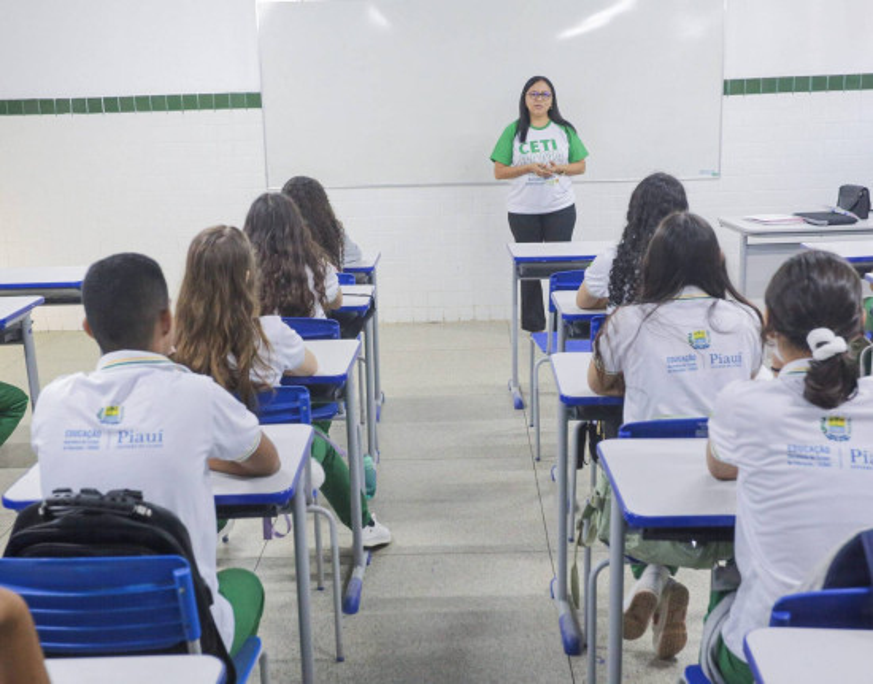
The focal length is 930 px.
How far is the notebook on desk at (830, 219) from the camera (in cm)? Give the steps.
Opposite edges: (799, 217), (857, 218)
Real size ≈ 32.6 cm
Size in pixels = √((857 − 799)² + (218 − 217)²) = 58 px
Depth = focal length × real size ÷ size in pixels = 930 × 32.6 ÷ 58 = 522.7 cm
